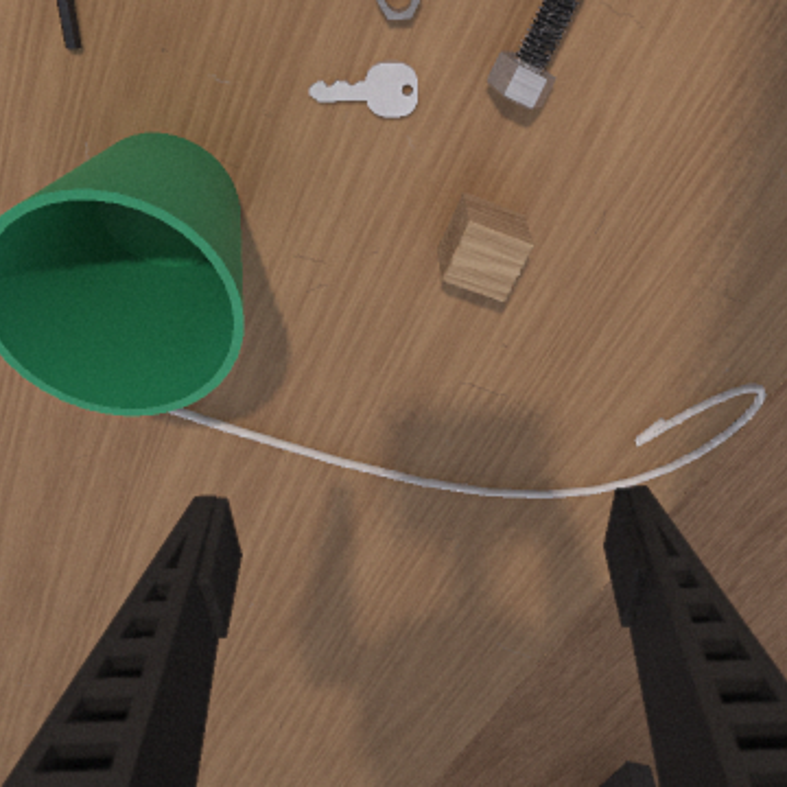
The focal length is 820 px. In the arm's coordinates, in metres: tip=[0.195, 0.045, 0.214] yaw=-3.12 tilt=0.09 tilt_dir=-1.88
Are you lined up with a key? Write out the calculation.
Key: at (374, 88)
Spot straight below the gripper: (400, 158)
Offset right in the picture ≈ -0.008 m
Offset up in the picture ≈ 0.026 m
Picture right, in the arm's axes = (cos(yaw), sin(yaw)) = (cos(-3.12), sin(-3.12)) = (-1.000, -0.022)
Picture up, in the arm's axes = (-sin(yaw), cos(yaw)) = (0.022, -1.000)
Move = offset right * picture right + offset up * picture up = -0.008 * (-1.000, -0.022) + 0.026 * (0.022, -1.000) = (0.009, -0.026) m
New position = tip + move = (0.195, 0.045) + (0.009, -0.026) = (0.204, 0.019) m
Distance to move = sqrt(0.009^2 + (-0.026)^2) = 0.028 m
Lined up (within 0.02 m)? 0.028 >= 0.02, so no
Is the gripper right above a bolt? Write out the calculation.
Bolt: at (530, 60)
Spot straight below the gripper: (400, 158)
Offset right in the picture ≈ 0.044 m
Offset up in the picture ≈ 0.037 m
Picture right, in the arm's axes = (cos(yaw), sin(yaw)) = (cos(-3.12), sin(-3.12)) = (-1.000, -0.022)
Picture up, in the arm's axes = (-sin(yaw), cos(yaw)) = (0.022, -1.000)
Move = offset right * picture right + offset up * picture up = 0.044 * (-1.000, -0.022) + 0.037 * (0.022, -1.000) = (-0.043, -0.038) m
New position = tip + move = (0.195, 0.045) + (-0.043, -0.038) = (0.152, 0.007) m
Distance to move = sqrt((-0.043)^2 + (-0.038)^2) = 0.057 m
Lined up (within 0.02 m)? 0.057 >= 0.02, so no
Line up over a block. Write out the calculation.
Block: at (484, 248)
Spot straight below the gripper: (400, 158)
Offset right in the picture ≈ 0.028 m
Offset up in the picture ≈ -0.024 m
Picture right, in the arm's axes = (cos(yaw), sin(yaw)) = (cos(-3.12), sin(-3.12)) = (-1.000, -0.022)
Picture up, in the arm's axes = (-sin(yaw), cos(yaw)) = (0.022, -1.000)
Move = offset right * picture right + offset up * picture up = 0.028 * (-1.000, -0.022) + (-0.024) * (0.022, -1.000) = (-0.029, 0.023) m
New position = tip + move = (0.195, 0.045) + (-0.029, 0.023) = (0.166, 0.068) m
Distance to move = sqrt((-0.029)^2 + 0.023^2) = 0.037 m
Lined up before the move (within 0.02 m)? 0.037 >= 0.02, so no
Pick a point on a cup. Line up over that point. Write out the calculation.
Cup: at (119, 278)
Spot straight below the gripper: (400, 158)
Offset right in the picture ≈ -0.105 m
Offset up in the picture ≈ -0.036 m
Picture right, in the arm's axes = (cos(yaw), sin(yaw)) = (cos(-3.12), sin(-3.12)) = (-1.000, -0.022)
Picture up, in the arm's axes = (-sin(yaw), cos(yaw)) = (0.022, -1.000)
Move = offset right * picture right + offset up * picture up = -0.105 * (-1.000, -0.022) + (-0.036) * (0.022, -1.000) = (0.104, 0.038) m
New position = tip + move = (0.195, 0.045) + (0.104, 0.038) = (0.299, 0.083) m
Distance to move = sqrt(0.104^2 + 0.038^2) = 0.111 m
Lined up before the move (within 0.02 m)? 0.111 >= 0.02, so no
